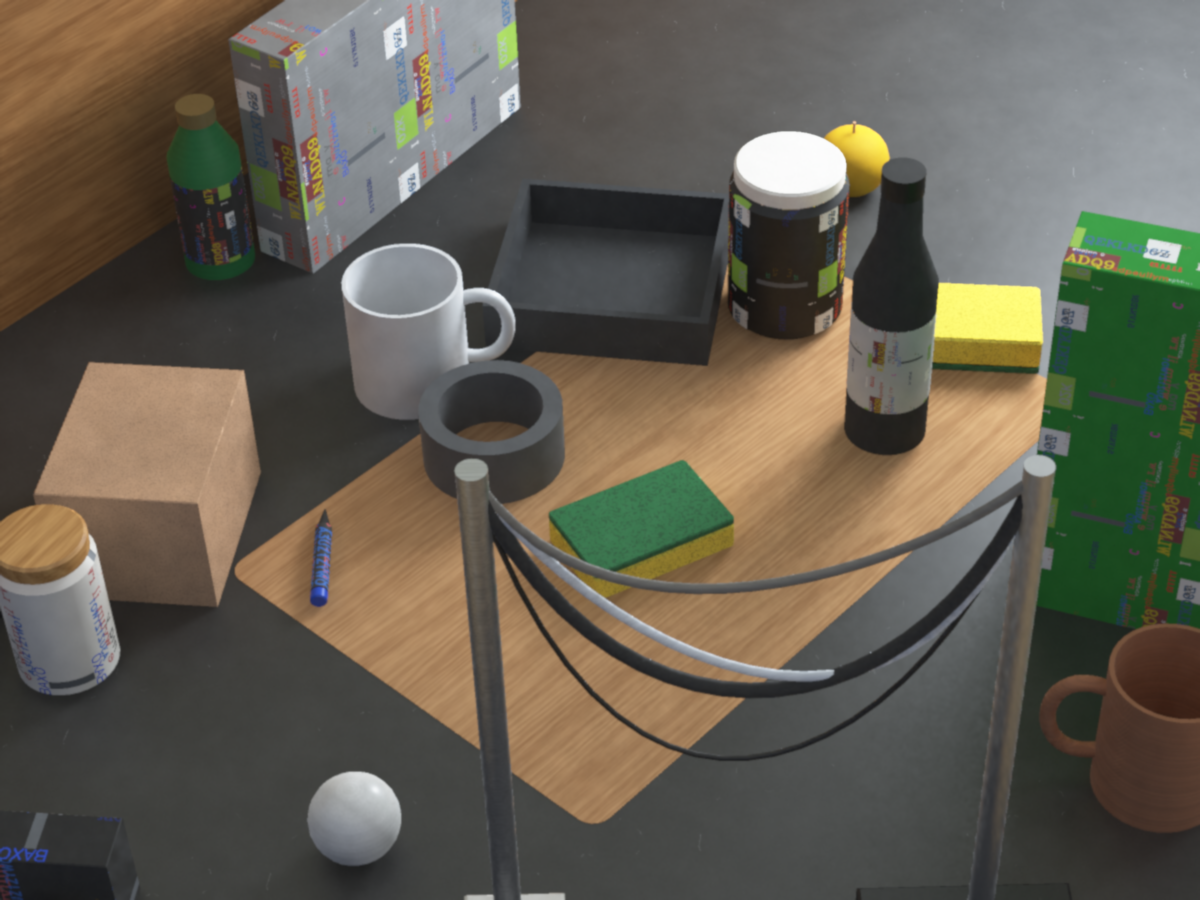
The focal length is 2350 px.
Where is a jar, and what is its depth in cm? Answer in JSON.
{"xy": [55, 601], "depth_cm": 149.2}
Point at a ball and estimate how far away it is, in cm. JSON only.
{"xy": [354, 818], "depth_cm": 140.8}
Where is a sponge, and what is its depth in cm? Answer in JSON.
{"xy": [643, 526], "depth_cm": 162.1}
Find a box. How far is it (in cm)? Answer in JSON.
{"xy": [363, 109], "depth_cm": 186.1}
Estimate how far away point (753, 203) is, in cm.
173.6
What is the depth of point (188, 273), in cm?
189.3
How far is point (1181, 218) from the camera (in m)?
1.914
